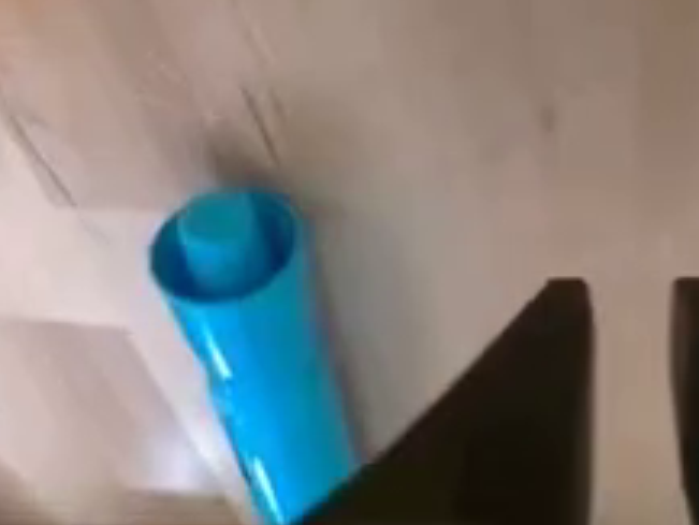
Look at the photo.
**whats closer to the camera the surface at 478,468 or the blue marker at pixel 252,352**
the surface at 478,468

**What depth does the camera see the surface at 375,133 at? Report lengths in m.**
~0.127m

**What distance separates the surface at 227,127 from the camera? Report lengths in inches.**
~5.2in

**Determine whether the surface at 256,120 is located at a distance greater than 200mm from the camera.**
nope

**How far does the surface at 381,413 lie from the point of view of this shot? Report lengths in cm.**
~18.4cm

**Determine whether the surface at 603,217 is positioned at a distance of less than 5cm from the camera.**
nope

